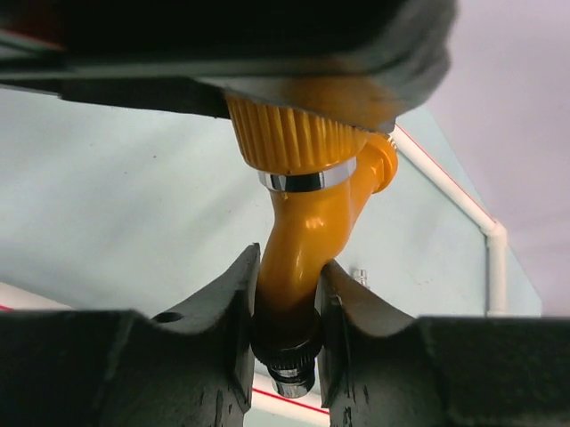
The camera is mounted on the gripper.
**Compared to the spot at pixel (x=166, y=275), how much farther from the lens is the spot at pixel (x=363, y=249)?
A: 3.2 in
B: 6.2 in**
B

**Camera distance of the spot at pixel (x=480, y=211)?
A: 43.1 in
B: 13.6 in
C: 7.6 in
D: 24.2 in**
D

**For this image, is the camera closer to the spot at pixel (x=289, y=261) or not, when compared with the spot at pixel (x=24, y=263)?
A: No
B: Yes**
B

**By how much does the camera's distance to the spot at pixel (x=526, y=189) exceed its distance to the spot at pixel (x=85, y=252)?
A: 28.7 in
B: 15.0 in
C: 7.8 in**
B

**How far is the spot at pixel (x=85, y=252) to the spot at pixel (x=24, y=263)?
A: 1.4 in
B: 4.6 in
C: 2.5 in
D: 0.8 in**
A

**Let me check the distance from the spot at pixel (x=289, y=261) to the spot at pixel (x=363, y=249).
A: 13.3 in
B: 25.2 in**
A

